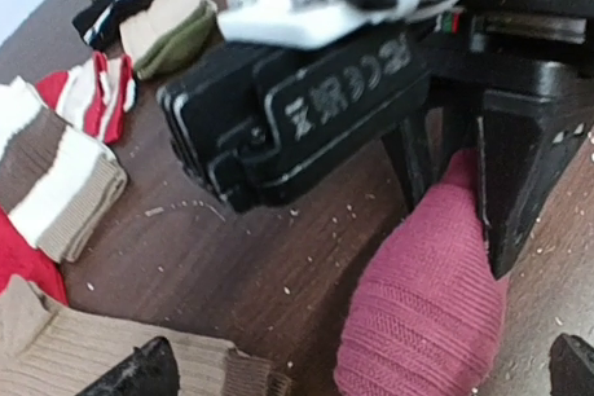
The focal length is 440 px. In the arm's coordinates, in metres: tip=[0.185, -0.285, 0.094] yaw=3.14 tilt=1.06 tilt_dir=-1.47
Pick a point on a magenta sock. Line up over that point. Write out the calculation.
Magenta sock: pixel (423, 325)
Spot straight below the gripper: (382, 377)
Offset right in the image ≈ 0.013 m
Offset up in the image ≈ 0.015 m
Image right, in the arm's axes = (cos(yaw), sin(yaw)) = (cos(3.14), sin(3.14)) = (-1.000, 0.002)
Image up, in the arm's axes = (-sin(yaw), cos(yaw)) = (-0.002, -1.000)
Move = offset right × image right + offset up × image up = 0.013 × (-1.000, 0.002) + 0.015 × (-0.002, -1.000) = (-0.013, -0.015) m
Target = tip + move = (0.185, -0.285) + (-0.013, -0.015) = (0.172, -0.300) m
Length of the move = √((-0.013)² + (-0.015)²) = 0.01985 m
Lined up before the move (within 0.02 m)? 0.01985 < 0.02, so yes
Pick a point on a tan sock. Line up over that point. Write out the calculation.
Tan sock: pixel (18, 352)
Spot straight below the gripper: (382, 377)
Offset right in the image ≈ -0.203 m
Offset up in the image ≈ -0.007 m (measured in the arm's xy plane; from this camera angle, the point appears above the landing spot)
Image right, in the arm's axes = (cos(yaw), sin(yaw)) = (cos(3.14), sin(3.14)) = (-1.000, 0.002)
Image up, in the arm's axes = (-sin(yaw), cos(yaw)) = (-0.002, -1.000)
Move = offset right × image right + offset up × image up = -0.203 × (-1.000, 0.002) + (-0.007) × (-0.002, -1.000) = (0.203, 0.007) m
Target = tip + move = (0.185, -0.285) + (0.203, 0.007) = (0.388, -0.278) m
Length of the move = √(0.203² + 0.007²) = 0.203 m
Lined up before the move (within 0.02 m)? 0.203 ≥ 0.02, so no
